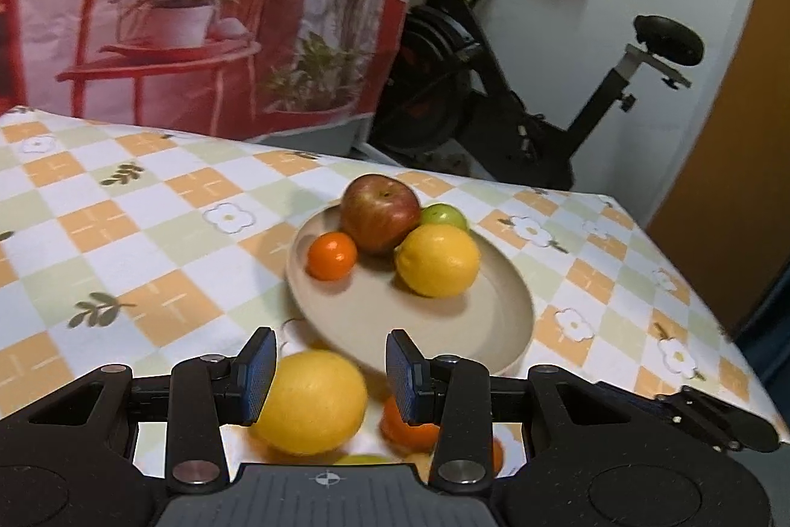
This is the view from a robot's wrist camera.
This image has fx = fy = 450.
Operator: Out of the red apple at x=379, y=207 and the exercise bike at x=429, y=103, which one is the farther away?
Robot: The exercise bike.
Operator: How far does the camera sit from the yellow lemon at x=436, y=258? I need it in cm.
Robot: 31.7 centimeters.
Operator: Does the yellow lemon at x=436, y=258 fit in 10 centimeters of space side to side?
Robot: Yes.
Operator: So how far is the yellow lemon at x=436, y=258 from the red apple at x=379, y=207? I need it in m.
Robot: 0.060 meters.
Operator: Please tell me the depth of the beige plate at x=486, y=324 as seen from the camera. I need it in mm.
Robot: 337 millimeters.
